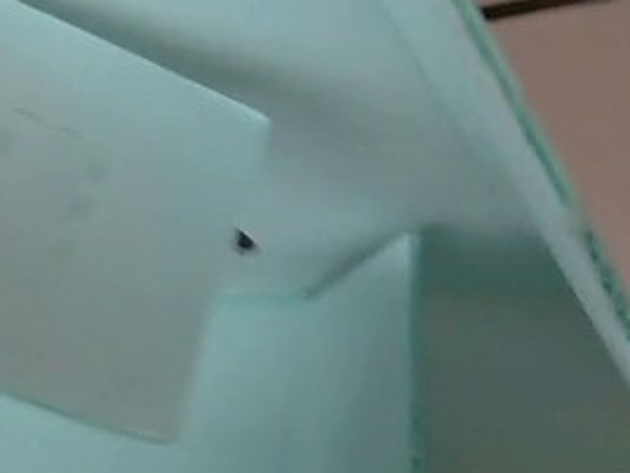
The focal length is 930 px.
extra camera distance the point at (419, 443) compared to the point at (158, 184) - 5.9 centimeters
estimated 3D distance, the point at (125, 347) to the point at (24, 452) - 11.3 centimeters
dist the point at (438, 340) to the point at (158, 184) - 7.5 centimeters
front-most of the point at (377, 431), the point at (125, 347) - the point at (125, 347)
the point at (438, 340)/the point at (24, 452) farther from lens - the point at (24, 452)
